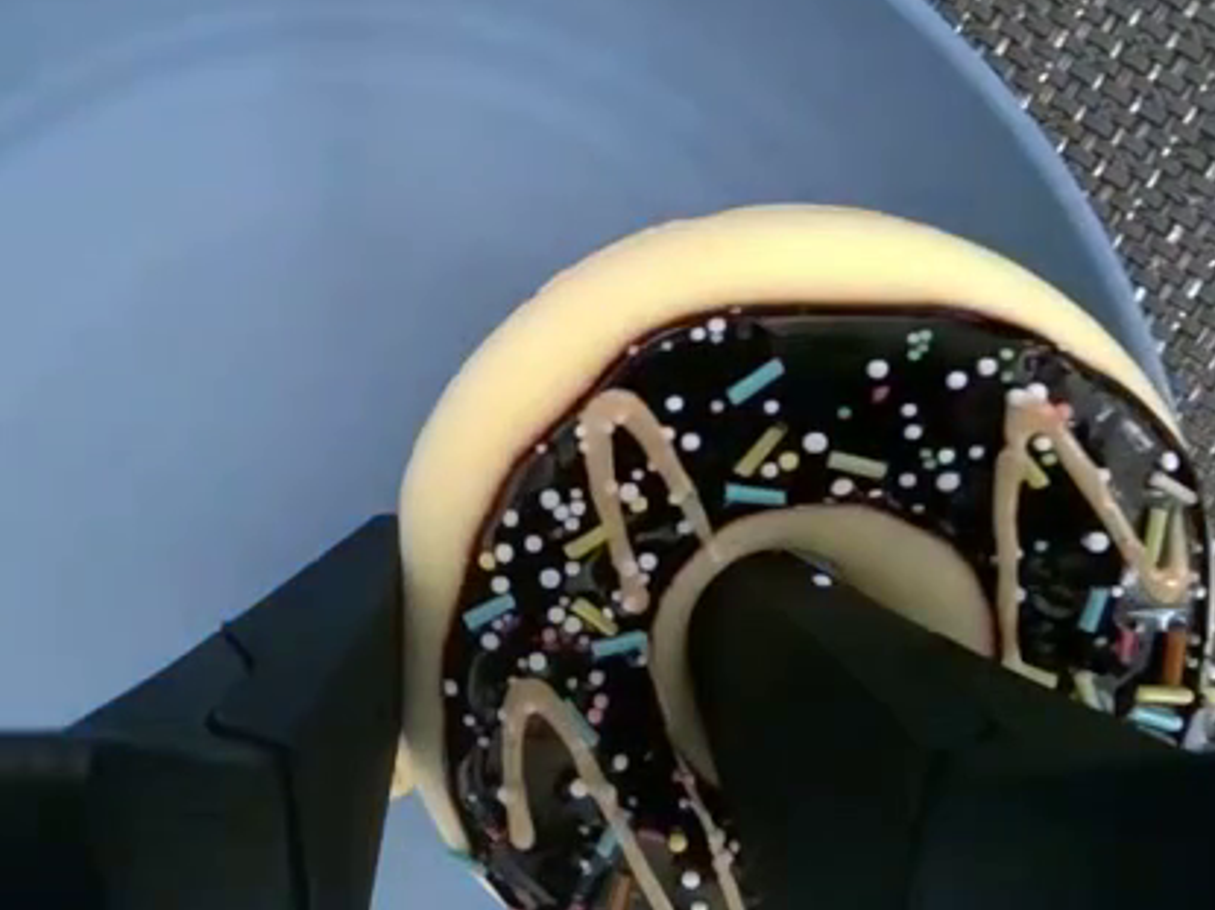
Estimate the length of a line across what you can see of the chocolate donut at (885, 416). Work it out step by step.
Actual size ~ 6.9 cm
Opposite edges: (412, 677), (1159, 400)
Apparent size = sqrt((1159 - 412)**2 + (677 - 400)**2) = 797 px
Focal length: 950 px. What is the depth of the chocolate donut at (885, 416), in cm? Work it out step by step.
Distance from the camera = focal length * actual size / apparent size = 950 * 6.9 / 797 = 8.2 cm
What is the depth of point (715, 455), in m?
0.081
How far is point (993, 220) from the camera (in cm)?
11.1
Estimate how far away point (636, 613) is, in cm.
8.3
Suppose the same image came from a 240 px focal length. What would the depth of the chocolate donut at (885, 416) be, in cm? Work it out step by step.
Distance from the camera = focal length * actual size / apparent size = 240 * 6.9 / 797 = 2.1 cm
